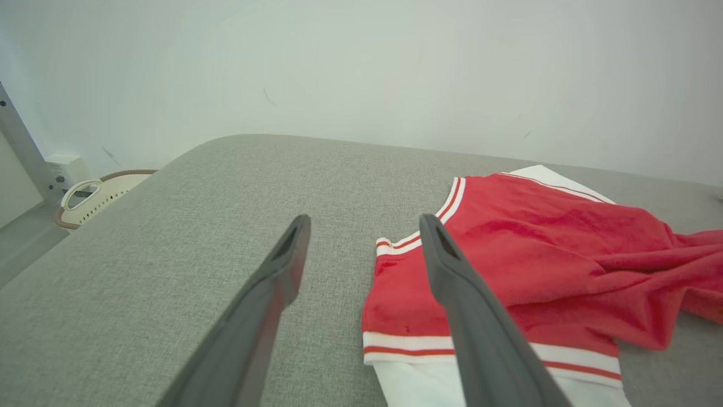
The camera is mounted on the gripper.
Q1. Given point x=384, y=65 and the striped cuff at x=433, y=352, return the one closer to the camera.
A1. The striped cuff at x=433, y=352.

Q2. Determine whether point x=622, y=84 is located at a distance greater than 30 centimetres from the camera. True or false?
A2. True.

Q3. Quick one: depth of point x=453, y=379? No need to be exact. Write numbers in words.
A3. Fifteen centimetres.

